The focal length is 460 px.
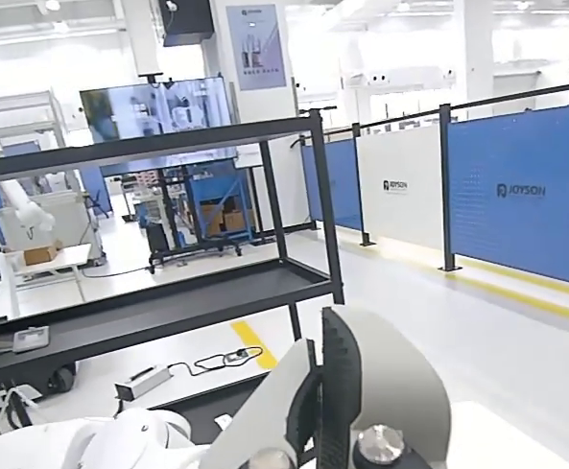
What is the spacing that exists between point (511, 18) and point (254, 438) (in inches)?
247.74

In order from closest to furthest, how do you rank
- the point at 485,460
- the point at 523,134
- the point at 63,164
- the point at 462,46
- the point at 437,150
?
the point at 485,460
the point at 63,164
the point at 523,134
the point at 437,150
the point at 462,46

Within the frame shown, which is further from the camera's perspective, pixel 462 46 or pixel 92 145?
pixel 462 46

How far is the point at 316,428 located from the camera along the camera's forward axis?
109mm

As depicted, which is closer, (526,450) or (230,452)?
(230,452)

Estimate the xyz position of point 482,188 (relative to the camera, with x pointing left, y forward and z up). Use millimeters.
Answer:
(-1055, 2512, 226)

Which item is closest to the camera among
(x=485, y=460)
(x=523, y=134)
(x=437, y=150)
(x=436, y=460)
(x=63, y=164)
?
(x=436, y=460)

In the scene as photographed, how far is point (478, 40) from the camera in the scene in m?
5.13

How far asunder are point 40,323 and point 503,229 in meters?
2.17

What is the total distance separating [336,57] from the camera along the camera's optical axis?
557.0cm

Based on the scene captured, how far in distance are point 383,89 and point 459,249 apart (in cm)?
315.6

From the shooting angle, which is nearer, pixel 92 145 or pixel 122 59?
pixel 92 145

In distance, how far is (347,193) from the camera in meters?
3.73

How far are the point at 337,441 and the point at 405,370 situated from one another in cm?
2.7

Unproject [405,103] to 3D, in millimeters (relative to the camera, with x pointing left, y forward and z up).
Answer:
(-1334, 5463, 1423)

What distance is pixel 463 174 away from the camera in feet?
8.57

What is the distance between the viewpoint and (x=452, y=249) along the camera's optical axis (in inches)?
109.24

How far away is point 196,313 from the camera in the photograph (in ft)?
2.87

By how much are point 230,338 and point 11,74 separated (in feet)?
13.93

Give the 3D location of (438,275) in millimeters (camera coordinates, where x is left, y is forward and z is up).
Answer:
(-982, 2989, -307)

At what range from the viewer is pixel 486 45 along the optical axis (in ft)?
16.90

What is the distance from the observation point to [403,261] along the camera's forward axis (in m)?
3.33

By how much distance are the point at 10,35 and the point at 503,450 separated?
6022 millimetres
